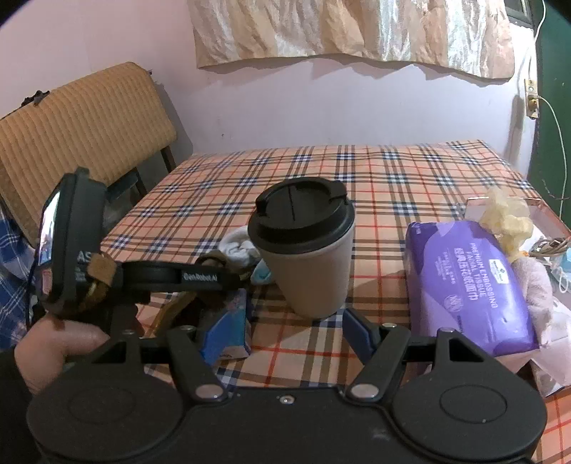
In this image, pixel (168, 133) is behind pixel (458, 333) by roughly 88 cm.
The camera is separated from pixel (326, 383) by 21 cm.
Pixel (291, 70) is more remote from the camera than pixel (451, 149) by 33 cm.
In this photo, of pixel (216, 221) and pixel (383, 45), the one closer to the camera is pixel (216, 221).
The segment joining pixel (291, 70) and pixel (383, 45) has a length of 38 cm.
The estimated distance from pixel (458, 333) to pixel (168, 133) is 116 cm.
